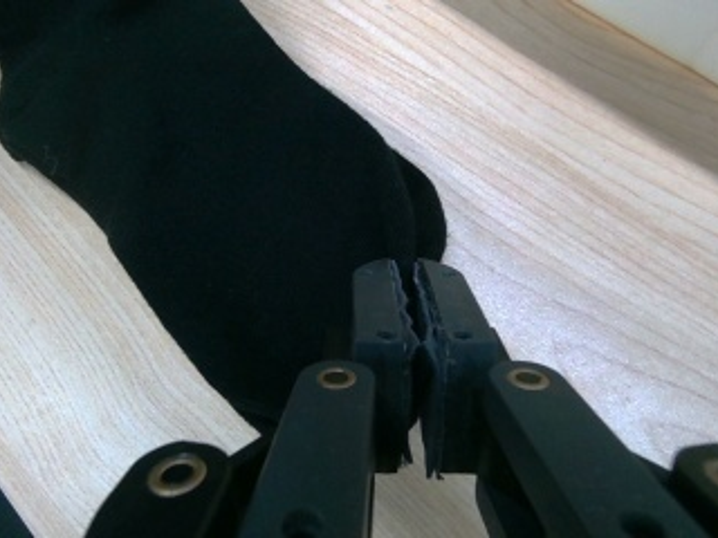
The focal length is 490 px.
Which is nearest the camera out of the spot at pixel (656, 292) and the spot at pixel (449, 288)?
1: the spot at pixel (656, 292) 2: the spot at pixel (449, 288)
Answer: 2
Kindly provide the distance between the spot at pixel (295, 189) and the spot at pixel (656, 292).
1: 18 centimeters 2: 10 centimeters
Answer: 2
Which is further into the scene, the spot at pixel (393, 265) or the spot at pixel (295, 189)?
1: the spot at pixel (295, 189) 2: the spot at pixel (393, 265)
Answer: 1
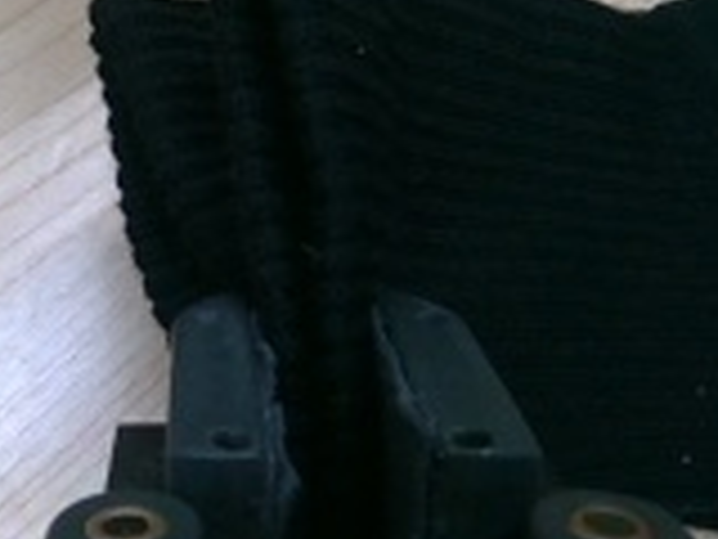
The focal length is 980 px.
Which is nearest the camera out of the spot at pixel (477, 482) and the spot at pixel (222, 128)?
1: the spot at pixel (222, 128) 2: the spot at pixel (477, 482)
Answer: 2
Kindly provide the distance between the spot at pixel (222, 128) and the spot at pixel (424, 321). Answer in cm.
Answer: 3 centimeters.
Which is further into the scene, the spot at pixel (302, 60) or the spot at pixel (486, 285)?
1: the spot at pixel (302, 60) 2: the spot at pixel (486, 285)
Answer: 2
